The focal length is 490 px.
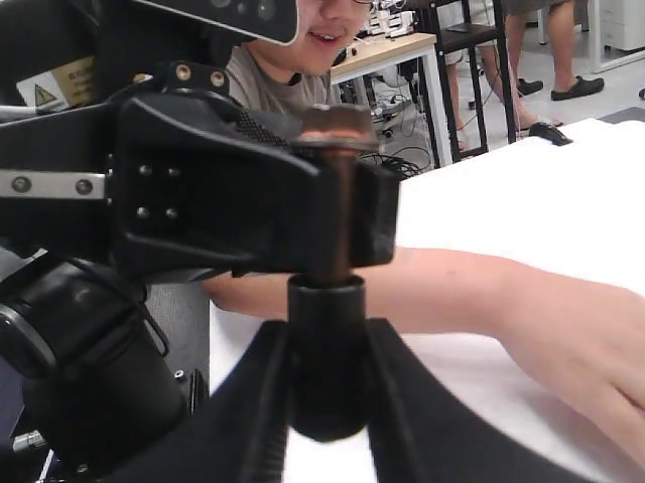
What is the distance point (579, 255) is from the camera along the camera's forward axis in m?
0.472

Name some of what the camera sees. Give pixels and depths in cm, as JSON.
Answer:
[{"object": "upright black sleeve", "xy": [327, 313], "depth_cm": 10.8}]

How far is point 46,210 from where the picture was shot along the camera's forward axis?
146mm

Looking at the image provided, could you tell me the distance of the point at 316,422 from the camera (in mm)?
112

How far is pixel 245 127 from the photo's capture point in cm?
16.1

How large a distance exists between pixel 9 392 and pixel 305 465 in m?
0.354

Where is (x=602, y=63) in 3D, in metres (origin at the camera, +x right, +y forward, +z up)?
(1.865, 3.322, 1.041)

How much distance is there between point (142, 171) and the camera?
13.9 cm

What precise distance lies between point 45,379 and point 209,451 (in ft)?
1.125

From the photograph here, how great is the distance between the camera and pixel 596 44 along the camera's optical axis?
341.0cm

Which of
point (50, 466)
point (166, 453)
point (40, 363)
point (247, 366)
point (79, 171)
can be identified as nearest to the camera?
point (166, 453)

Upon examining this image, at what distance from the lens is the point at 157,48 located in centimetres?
18.3

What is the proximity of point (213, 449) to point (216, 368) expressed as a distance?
0.425 metres

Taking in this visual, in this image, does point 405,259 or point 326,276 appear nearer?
point 326,276

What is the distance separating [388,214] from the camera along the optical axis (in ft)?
0.359

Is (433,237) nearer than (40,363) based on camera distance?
No

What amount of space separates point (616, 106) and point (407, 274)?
2.842 meters

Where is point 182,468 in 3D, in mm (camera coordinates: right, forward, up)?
(-18, 63, -31)
